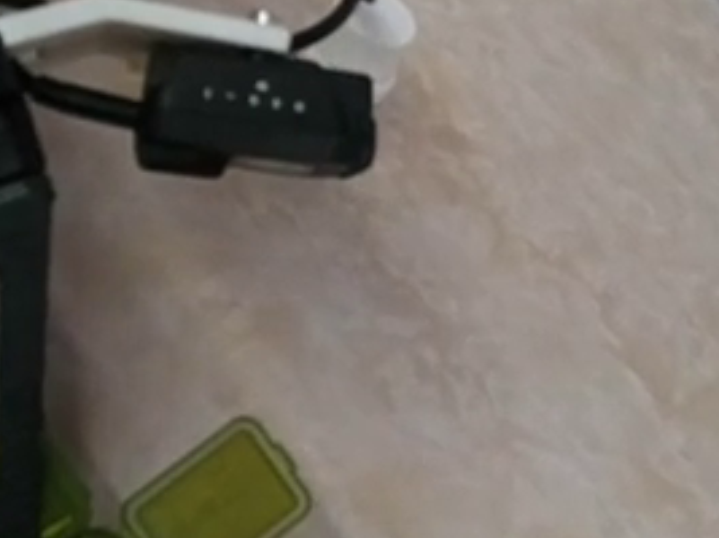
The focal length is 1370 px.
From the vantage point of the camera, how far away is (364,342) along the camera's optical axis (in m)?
0.42

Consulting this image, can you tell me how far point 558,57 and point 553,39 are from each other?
0.01 metres

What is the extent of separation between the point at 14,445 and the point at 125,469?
78mm

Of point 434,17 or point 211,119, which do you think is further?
point 434,17

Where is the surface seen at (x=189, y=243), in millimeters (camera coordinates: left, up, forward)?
(52, 8, 417)

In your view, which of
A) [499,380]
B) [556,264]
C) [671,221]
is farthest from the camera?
[671,221]

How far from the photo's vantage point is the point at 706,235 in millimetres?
533

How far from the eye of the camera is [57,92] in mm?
304

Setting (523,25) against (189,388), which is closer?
(189,388)

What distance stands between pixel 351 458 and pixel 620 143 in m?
0.21

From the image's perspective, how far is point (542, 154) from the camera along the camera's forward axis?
51.7 cm

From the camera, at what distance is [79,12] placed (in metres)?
0.28

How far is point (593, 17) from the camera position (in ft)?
1.93

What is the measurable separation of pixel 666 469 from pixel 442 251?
4.13 inches

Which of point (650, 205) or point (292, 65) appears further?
point (650, 205)

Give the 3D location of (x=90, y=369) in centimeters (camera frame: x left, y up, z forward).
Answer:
(7.4, -2.8, 37.5)

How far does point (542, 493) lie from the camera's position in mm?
419

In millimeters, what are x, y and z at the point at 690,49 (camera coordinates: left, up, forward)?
(-149, 100, 608)

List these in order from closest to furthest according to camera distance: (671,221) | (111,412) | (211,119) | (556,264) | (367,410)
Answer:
(211,119), (111,412), (367,410), (556,264), (671,221)

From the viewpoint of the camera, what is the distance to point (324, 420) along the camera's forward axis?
0.40 m

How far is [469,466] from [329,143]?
5.68 inches

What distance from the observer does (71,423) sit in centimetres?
36.2

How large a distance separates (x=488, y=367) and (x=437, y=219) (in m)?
0.06
